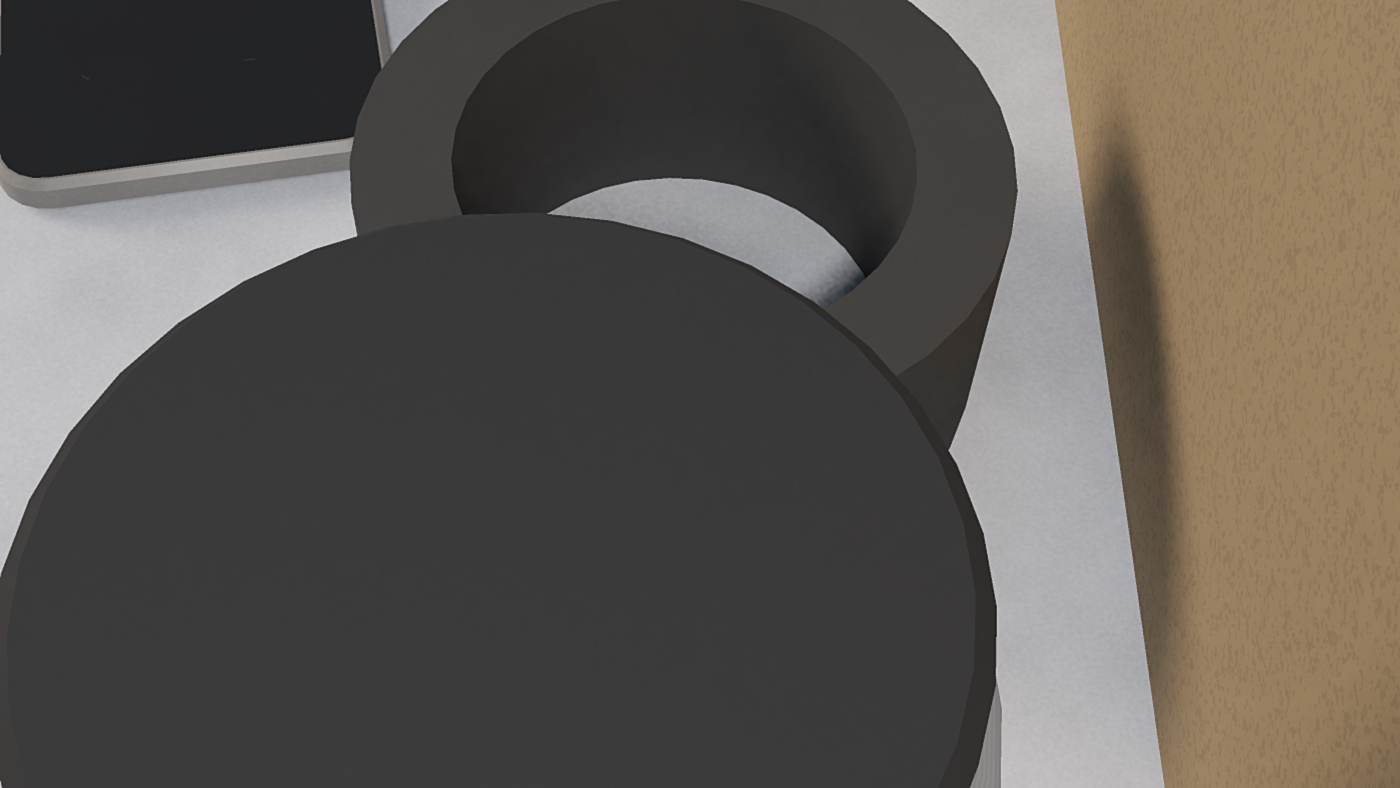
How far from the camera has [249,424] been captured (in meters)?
0.148

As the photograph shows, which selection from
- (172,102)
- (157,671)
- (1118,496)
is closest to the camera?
(157,671)

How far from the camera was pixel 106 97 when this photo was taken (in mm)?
354

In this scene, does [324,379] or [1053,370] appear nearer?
[324,379]

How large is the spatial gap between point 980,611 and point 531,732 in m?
0.036

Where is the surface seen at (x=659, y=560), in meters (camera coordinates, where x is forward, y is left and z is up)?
(0.142, 0.003, -0.013)

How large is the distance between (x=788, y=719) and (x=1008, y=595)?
0.177m

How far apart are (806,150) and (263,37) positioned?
0.114 m

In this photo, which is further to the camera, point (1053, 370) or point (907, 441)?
point (1053, 370)

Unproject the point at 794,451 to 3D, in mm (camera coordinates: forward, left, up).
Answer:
(149, -8, -5)

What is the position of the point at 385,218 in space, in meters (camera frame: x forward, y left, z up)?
(0.287, 0.050, 0.028)

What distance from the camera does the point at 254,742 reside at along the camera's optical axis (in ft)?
0.435

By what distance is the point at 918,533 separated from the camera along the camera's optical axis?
0.145 meters

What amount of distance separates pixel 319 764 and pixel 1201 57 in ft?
0.647

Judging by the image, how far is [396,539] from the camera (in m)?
0.143

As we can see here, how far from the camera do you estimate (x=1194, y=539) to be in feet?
0.902

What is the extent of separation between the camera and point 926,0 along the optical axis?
0.389 m

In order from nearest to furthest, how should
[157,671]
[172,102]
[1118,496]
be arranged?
[157,671] → [1118,496] → [172,102]

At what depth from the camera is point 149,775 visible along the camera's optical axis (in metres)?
0.131

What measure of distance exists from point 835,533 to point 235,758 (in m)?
0.049

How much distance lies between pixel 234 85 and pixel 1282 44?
205 millimetres

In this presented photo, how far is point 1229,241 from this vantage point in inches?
10.33

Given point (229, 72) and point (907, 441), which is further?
point (229, 72)
